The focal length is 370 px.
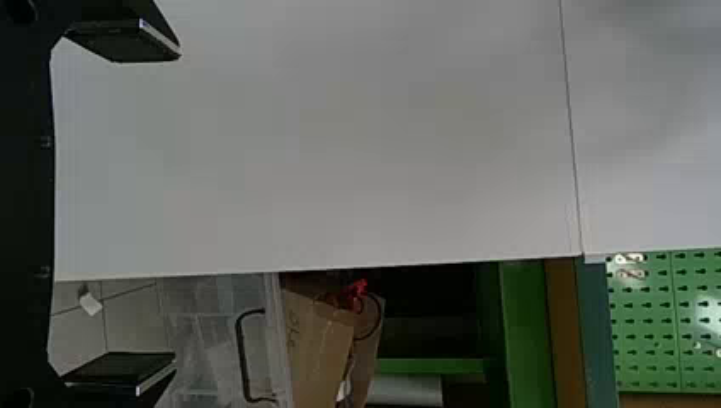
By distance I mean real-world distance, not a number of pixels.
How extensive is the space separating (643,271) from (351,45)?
119.3 cm

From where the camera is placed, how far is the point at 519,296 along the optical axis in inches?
20.10

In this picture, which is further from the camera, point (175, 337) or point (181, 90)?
point (175, 337)

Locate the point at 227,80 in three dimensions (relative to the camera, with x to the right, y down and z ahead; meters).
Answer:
(-0.171, -0.160, 0.462)

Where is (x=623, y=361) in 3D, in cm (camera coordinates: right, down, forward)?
(83.6, 49.3, 116.3)

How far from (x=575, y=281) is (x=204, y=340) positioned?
0.759m

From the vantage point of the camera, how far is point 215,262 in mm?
468

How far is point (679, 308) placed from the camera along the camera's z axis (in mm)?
1116

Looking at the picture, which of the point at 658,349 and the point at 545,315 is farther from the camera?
the point at 658,349

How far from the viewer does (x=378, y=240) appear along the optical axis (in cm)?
41.9

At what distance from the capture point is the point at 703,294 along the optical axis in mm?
1097

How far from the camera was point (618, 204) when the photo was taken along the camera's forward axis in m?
0.365

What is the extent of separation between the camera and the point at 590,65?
1.206 feet

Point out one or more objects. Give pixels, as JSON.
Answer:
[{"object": "clear plastic bin", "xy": [208, 339]}]

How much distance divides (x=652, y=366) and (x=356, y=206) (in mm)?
1273

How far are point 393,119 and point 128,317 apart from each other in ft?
2.279

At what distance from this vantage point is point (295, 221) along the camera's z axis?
1.447 ft
